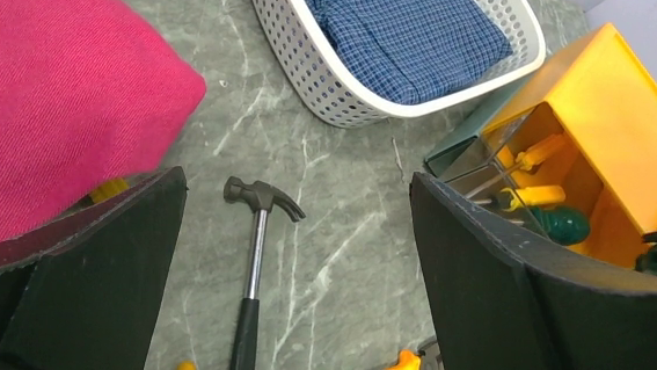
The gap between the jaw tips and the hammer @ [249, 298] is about 197mm.
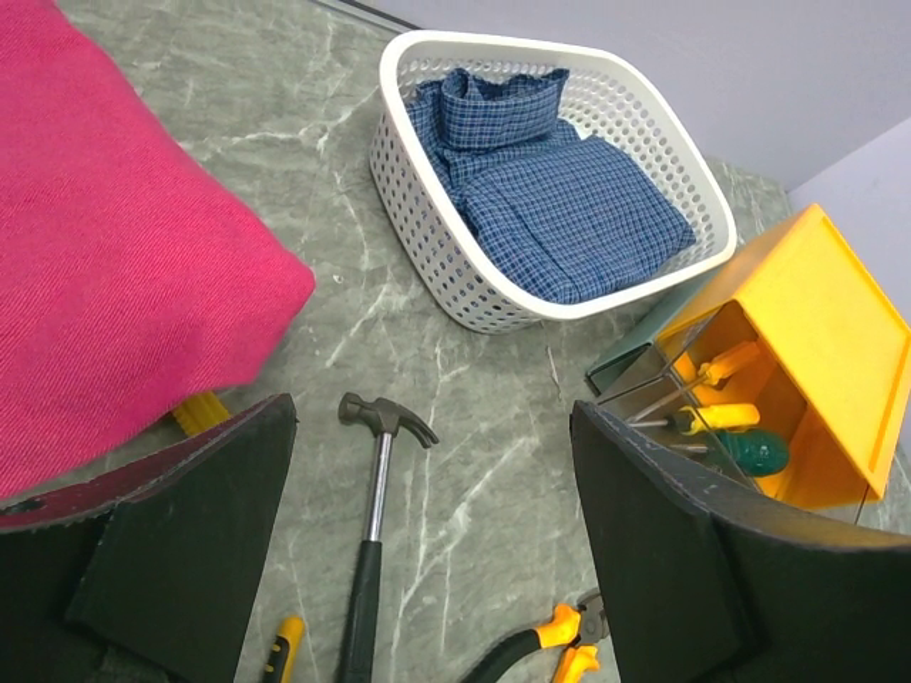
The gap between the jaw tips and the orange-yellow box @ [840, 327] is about 420mm.
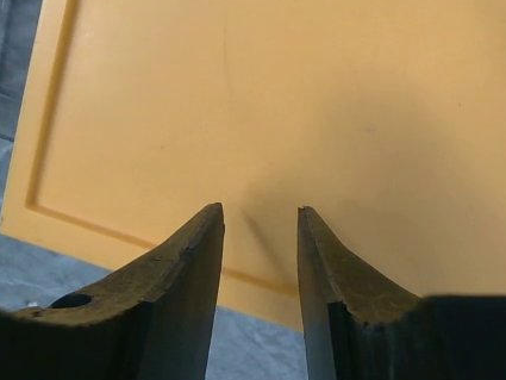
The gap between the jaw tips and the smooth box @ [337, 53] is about 58mm.
